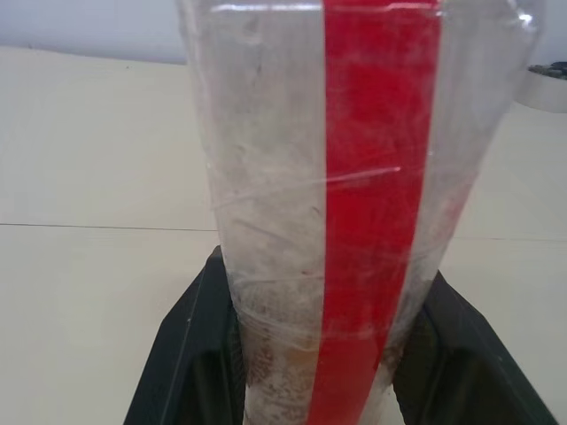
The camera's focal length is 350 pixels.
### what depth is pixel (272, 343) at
approx. 0.063m

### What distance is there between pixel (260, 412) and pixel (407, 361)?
approx. 0.032m

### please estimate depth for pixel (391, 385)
approx. 0.070m

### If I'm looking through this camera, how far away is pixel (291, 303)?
approx. 0.059m

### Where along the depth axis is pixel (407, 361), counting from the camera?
approx. 0.064m

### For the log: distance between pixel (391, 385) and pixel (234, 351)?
approx. 0.033m

